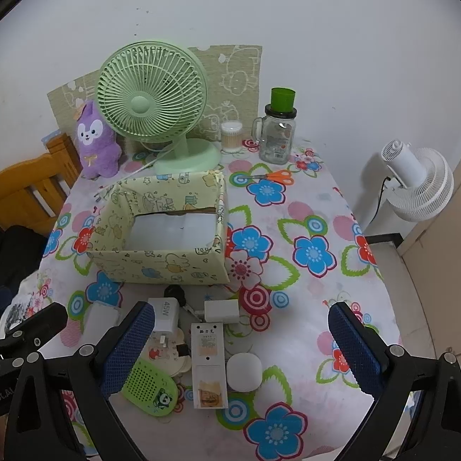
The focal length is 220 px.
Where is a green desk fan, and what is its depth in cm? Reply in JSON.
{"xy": [152, 103], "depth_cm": 28.3}
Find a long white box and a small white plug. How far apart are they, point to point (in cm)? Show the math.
Long white box: pixel (209, 365), depth ≈ 24.8 cm
Small white plug: pixel (221, 310), depth ≈ 27.6 cm
Offset across the image ≈ 7.1 cm
Depth offset = 27.6 − 24.8 = 2.8 cm
Straight-line distance = √(offset across the image² + depth offset²) = √(7.1² + 2.8²) = 7.6 cm
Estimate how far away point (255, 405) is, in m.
0.23
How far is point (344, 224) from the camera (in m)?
0.41
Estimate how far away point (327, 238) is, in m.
0.39
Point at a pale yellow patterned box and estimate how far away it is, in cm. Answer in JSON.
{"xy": [161, 264], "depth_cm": 26.6}
